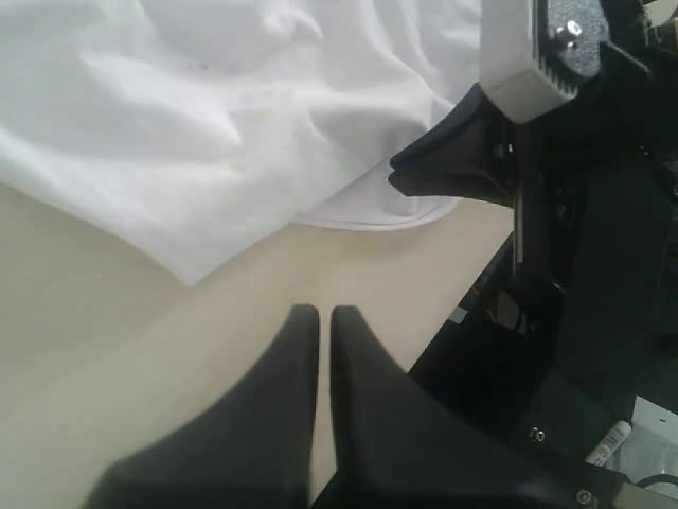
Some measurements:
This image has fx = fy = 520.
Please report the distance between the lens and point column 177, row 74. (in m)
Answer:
I'd estimate 0.288 m.
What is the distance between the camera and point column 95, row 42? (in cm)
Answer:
That's 27.3 cm.
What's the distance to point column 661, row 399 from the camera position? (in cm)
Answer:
It's 54.7 cm away.
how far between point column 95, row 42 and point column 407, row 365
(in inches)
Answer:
I get 10.2 in.
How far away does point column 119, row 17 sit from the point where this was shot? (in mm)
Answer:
It's about 279 mm away.
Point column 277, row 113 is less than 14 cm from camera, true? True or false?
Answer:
false
